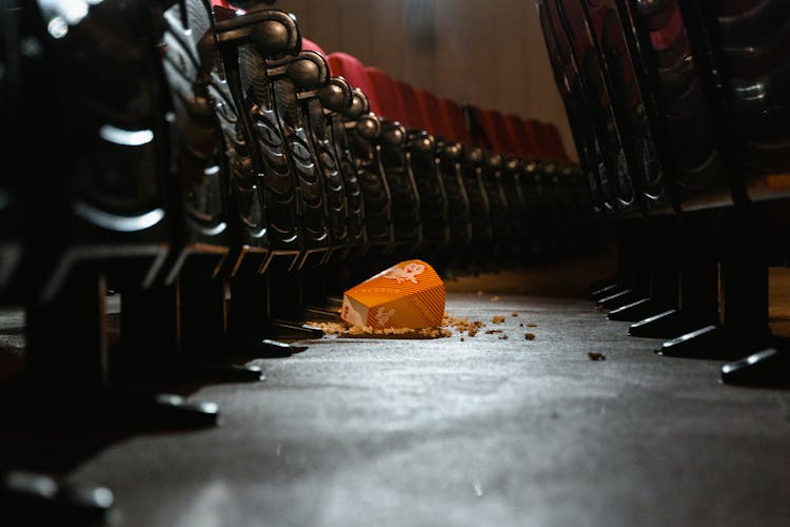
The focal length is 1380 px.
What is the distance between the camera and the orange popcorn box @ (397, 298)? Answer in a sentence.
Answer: I'd say 2.21 m.
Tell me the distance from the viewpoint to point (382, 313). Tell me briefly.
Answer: About 2.21 m.
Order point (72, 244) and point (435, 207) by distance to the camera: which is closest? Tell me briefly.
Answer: point (72, 244)
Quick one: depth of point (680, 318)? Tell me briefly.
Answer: Somewhere near 2.15 m.
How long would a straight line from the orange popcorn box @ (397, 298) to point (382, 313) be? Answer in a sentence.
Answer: I'd say 0.03 m.
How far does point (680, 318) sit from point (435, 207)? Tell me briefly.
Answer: ~1.15 m
